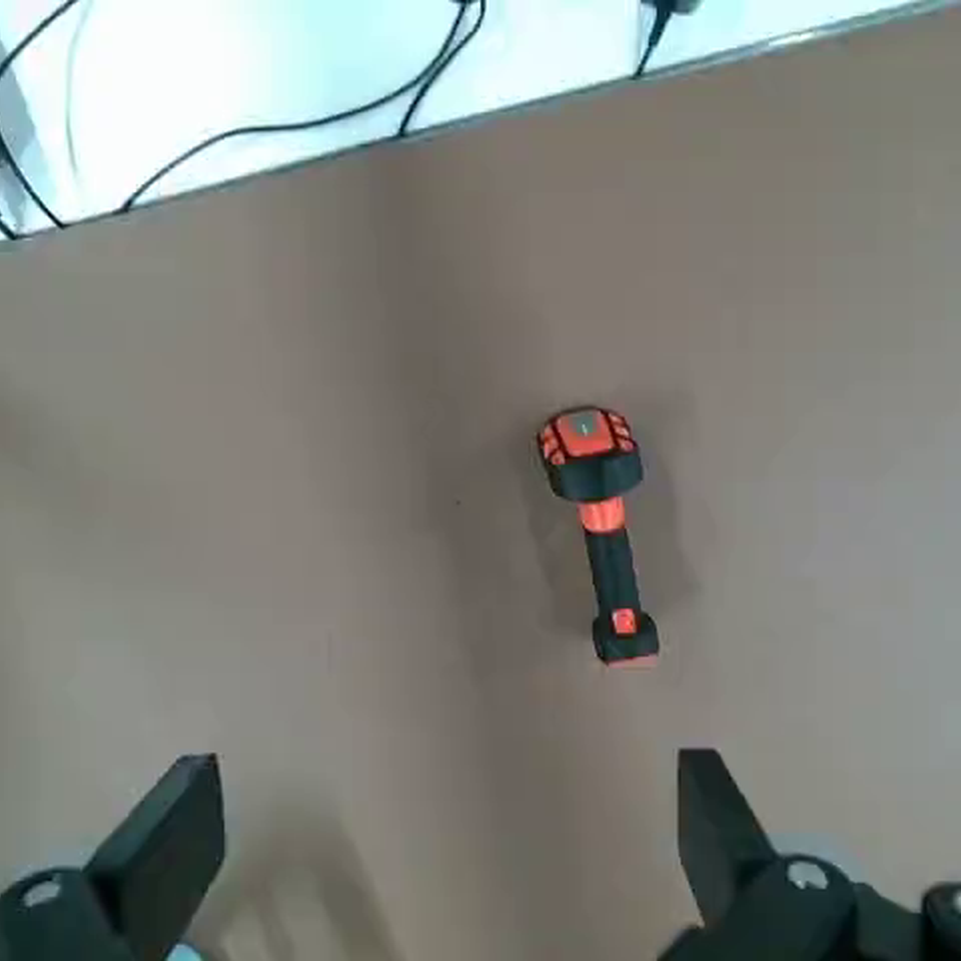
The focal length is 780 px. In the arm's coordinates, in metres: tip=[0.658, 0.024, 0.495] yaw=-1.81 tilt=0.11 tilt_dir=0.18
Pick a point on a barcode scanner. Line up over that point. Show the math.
Barcode scanner: pixel (615, 563)
Spot straight below the gripper: (518, 543)
Error right in the image: about 0.072 m
Error up in the image: about -0.009 m
Image right, in the arm's axes = (cos(yaw), sin(yaw)) = (cos(-1.81), sin(-1.81)) = (-0.237, -0.972)
Image up, in the arm's axes = (-sin(yaw), cos(yaw)) = (0.972, -0.237)
Move = error right * image right + error up * image up = 0.072 * (-0.237, -0.972) + (-0.009) * (0.972, -0.237) = (-0.026, -0.068) m
Target = tip + move = (0.658, 0.024) + (-0.026, -0.068) = (0.632, -0.044) m
Length of the move = sqrt((-0.026)^2 + (-0.068)^2) = 0.073 m
Already lined up (within 0.02 m)? 0.073 >= 0.02, so no
